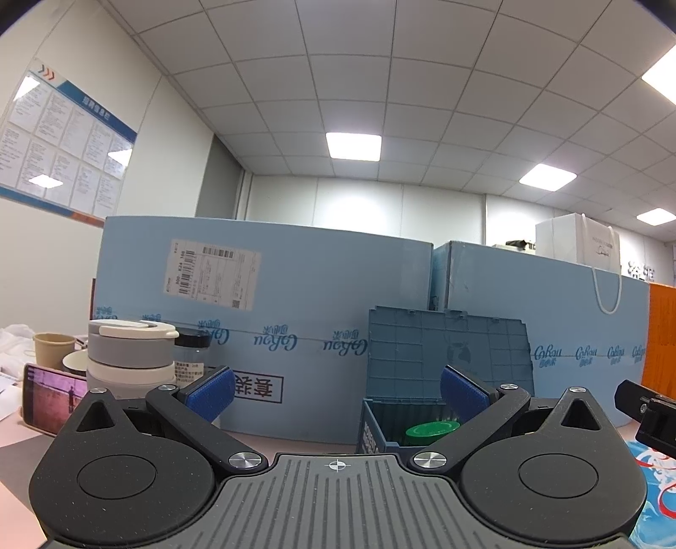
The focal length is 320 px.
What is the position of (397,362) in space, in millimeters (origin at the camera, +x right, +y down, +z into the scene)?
(58, 71, 306)

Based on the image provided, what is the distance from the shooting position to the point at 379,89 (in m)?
2.174

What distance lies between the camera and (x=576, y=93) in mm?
1507

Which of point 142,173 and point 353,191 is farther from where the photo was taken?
point 353,191

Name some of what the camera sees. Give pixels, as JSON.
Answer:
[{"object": "green round lid", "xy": [431, 430]}, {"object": "dark blue plastic storage box", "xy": [382, 427]}, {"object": "phone", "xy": [51, 397]}, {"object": "paper cup", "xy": [52, 348]}]

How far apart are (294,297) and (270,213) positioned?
4.099 meters

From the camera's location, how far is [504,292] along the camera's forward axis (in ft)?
1.198

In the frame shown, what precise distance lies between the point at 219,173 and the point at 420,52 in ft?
8.826

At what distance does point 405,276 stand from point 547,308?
8.21 inches

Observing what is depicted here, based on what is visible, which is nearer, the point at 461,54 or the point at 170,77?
the point at 461,54

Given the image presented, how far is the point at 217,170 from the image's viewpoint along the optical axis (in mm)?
3347

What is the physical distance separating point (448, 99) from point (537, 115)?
0.802m

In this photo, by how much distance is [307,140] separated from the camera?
10.503 ft

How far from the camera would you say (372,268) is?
384mm

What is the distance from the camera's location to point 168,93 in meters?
2.071

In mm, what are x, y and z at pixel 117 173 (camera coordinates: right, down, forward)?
(-1621, -860, 1763)

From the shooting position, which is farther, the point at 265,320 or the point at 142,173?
the point at 142,173

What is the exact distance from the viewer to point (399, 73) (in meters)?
1.925
